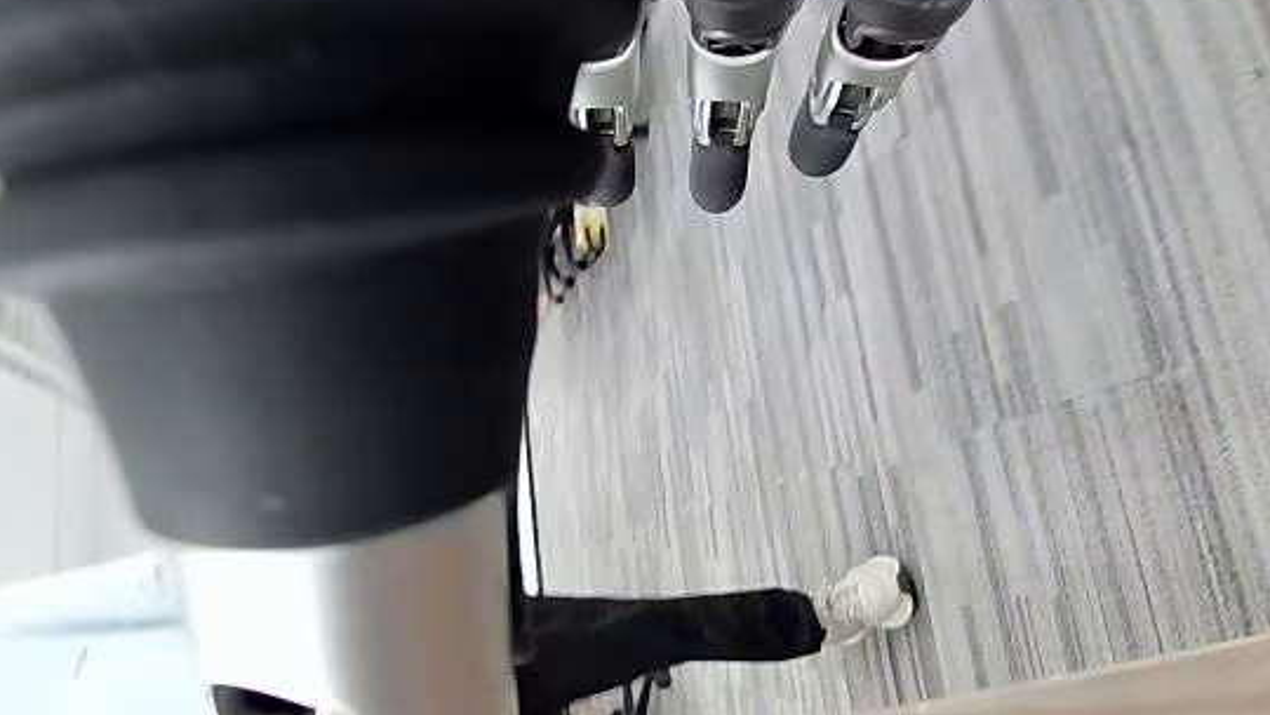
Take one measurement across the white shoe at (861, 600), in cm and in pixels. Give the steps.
Real span ≈ 14.5 cm
Edge pixels: (817, 615), (913, 583)
Span in pixels = sqrt((913 - 817)^2 + (615 - 583)^2) = 101 px
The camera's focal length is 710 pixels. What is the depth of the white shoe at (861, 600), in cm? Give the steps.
Depth = focal length * real span / span in pixels = 710 * 14.5 / 101 = 101.9 cm
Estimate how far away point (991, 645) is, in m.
0.922
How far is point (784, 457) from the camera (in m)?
1.298
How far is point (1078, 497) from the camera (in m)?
0.829
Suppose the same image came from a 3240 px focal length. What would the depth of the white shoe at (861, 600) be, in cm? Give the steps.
Depth = focal length * real span / span in pixels = 3240 * 14.5 / 101 = 465.1 cm
